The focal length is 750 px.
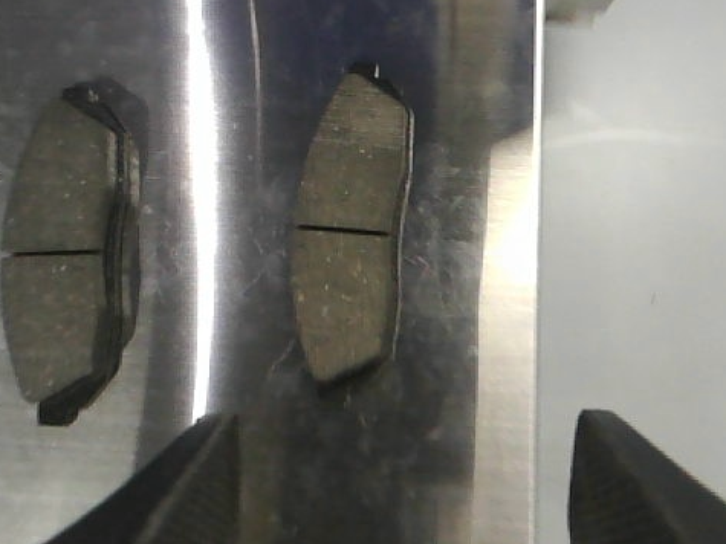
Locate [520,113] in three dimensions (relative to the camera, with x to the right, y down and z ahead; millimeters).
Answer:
(53, -53, 253)

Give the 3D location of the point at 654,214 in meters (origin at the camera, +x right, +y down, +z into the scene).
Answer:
(0.357, -0.070, 0.912)

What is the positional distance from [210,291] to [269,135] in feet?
0.189

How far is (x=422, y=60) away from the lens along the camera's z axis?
26.0 centimetres

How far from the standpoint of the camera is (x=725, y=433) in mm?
870

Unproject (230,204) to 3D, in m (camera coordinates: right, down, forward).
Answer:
(-0.045, -0.023, 0.264)

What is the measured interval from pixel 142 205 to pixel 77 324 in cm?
4.6

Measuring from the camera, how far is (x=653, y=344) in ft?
2.924

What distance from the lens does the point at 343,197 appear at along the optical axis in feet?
0.802

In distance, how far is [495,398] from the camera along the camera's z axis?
0.797 feet

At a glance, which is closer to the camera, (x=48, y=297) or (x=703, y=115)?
(x=48, y=297)

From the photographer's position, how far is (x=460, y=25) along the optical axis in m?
0.261

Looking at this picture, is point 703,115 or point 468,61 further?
point 703,115

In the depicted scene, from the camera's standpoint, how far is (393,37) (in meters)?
0.263

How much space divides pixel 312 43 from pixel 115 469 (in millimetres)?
160

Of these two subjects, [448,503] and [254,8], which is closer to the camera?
[448,503]

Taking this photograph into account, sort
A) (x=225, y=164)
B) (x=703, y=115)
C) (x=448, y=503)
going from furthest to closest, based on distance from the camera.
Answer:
1. (x=703, y=115)
2. (x=225, y=164)
3. (x=448, y=503)

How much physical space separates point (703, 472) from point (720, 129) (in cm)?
41.1

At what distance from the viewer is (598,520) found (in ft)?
0.325

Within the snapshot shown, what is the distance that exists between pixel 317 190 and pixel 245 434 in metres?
0.084

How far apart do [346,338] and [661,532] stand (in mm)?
162

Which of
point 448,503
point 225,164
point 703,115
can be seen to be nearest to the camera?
point 448,503

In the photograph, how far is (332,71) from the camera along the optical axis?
0.265 m
